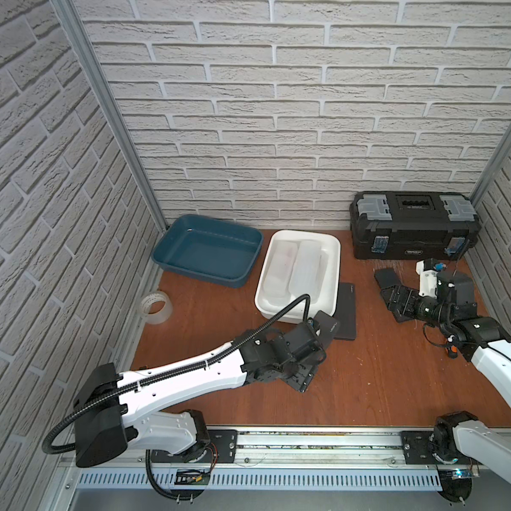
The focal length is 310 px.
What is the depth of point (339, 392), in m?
0.847
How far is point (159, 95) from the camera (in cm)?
87.7
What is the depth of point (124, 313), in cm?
101.2
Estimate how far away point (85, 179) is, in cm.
80.5
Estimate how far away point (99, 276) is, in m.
0.872
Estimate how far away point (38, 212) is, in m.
0.652
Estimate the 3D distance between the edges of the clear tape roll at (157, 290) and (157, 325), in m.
0.110
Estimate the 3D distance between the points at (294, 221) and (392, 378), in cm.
68.0
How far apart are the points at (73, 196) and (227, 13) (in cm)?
57.4
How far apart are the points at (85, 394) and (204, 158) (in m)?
0.807
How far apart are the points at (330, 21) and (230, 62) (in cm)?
27.0
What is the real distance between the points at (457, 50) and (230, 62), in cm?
58.6
